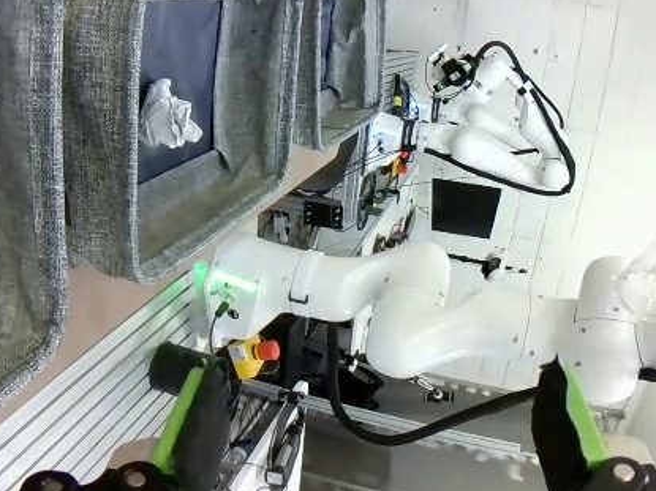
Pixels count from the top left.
[request] With pixel (x=100, y=359) as zero, what's the depth of pixel (x=286, y=447)?
[reply] ~0.53 metres
[request] Which of these two is further from the camera: pixel (x=443, y=84), pixel (x=277, y=68)?
[reply] Pixel (x=443, y=84)
[request] distance from camera to pixel (x=320, y=210)?
[reply] ~2.09 metres
[request] What's the depth of pixel (x=629, y=161) in this frame?
[reply] ~3.17 metres
